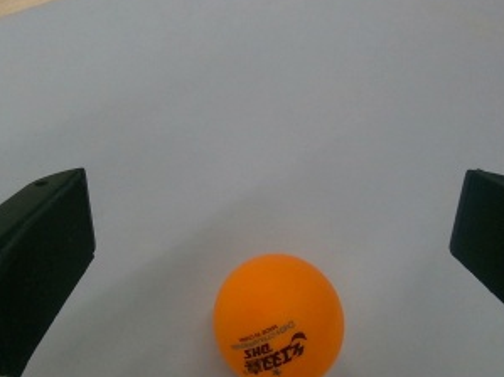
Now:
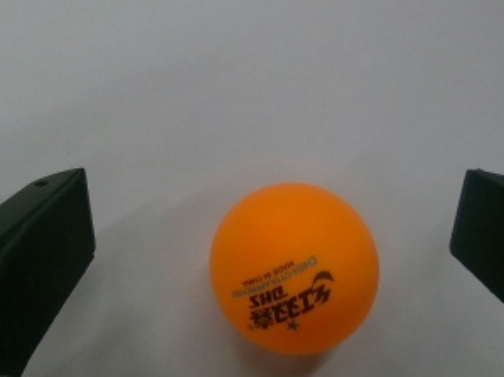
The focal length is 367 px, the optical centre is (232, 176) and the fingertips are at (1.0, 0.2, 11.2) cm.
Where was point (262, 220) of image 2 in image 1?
[254, 289]
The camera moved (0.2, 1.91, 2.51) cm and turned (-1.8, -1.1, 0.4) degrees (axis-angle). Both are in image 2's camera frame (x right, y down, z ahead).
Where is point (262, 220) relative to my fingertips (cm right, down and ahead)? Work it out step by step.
Same point in image 1: (254, 289)
Lens distortion: small
Without the rotation = (254, 289) rotated by (1.8, 1.1, -0.4) degrees = (262, 276)
Parallax in y = 276 - 220 = 56 px
Pixels from centre = 276 - 176 = 100 px
Depth = (focal length * move down - pixels from centre * move ahead) / parallax = (367 * 1.91 - 100 * 2.51) / 56 = (700.97 - 251) / 56 = 449.97 / 56 = 8.0 cm
Right of the camera = (x - centre x) * depth / focal length = (262 - 232) * 8.0 / 367 = 0.7 cm
Down from the camera = (y - centre y) * depth / focal length = (220 - 176) * 8.0 / 367 = 1.0 cm
Offset = (right, down, depth) - fingertips = (0.7, 1.0, 8.0) - (1.0, 0.2, 11.2) = (-0.3, 0.8, -3.2) cm
Would the fingertips close on that exact spot? maybe
